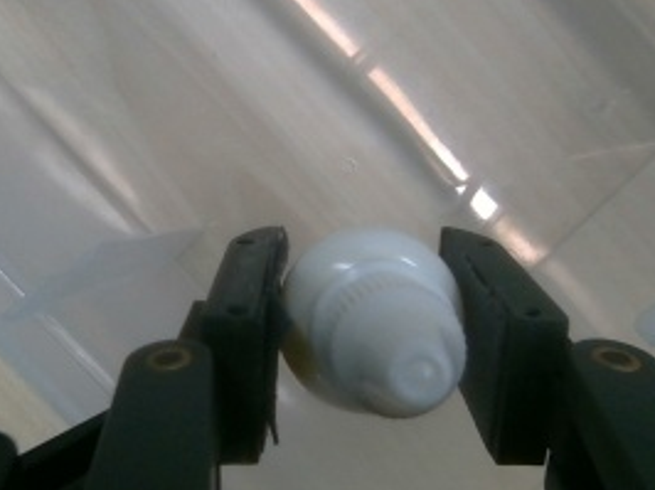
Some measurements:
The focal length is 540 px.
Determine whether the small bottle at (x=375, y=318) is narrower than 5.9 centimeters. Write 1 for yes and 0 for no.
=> 1
